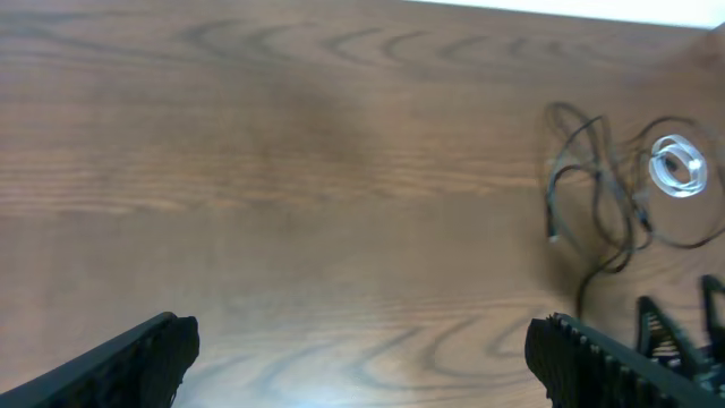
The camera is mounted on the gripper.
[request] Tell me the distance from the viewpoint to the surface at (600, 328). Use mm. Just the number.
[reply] 552
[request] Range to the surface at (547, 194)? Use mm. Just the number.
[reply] 593
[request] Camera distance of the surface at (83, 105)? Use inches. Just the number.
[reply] 18.2
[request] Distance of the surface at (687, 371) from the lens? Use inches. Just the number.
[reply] 13.1
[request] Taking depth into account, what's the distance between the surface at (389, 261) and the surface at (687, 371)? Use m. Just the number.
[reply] 0.321
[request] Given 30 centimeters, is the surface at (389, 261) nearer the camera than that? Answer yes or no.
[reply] no
